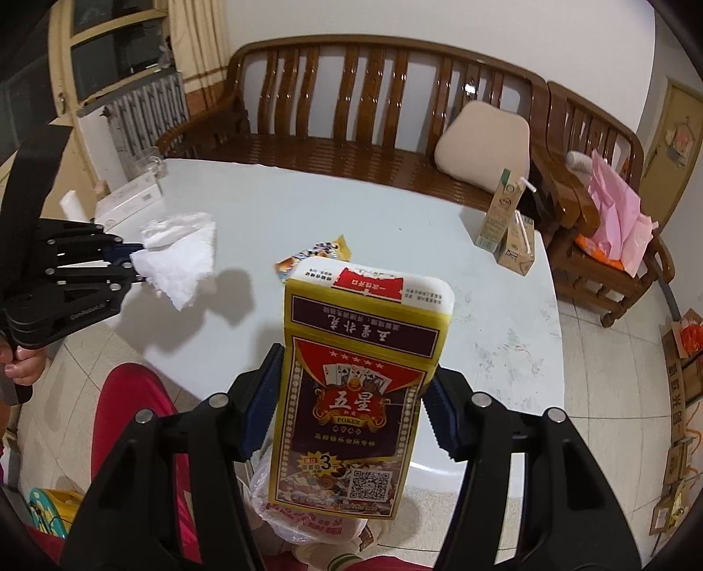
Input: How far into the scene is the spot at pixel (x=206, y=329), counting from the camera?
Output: 308 mm.
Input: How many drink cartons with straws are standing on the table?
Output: Two drink cartons
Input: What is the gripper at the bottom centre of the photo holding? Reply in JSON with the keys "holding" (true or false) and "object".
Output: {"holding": true, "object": "playing card box"}
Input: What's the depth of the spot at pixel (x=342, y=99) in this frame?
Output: 1124 mm.
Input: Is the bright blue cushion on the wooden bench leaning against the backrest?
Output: The cushion leaning against the backrest is beige, not bright blue.
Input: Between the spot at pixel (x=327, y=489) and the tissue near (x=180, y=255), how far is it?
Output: 151 mm.
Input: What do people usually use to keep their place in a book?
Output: A bookmark
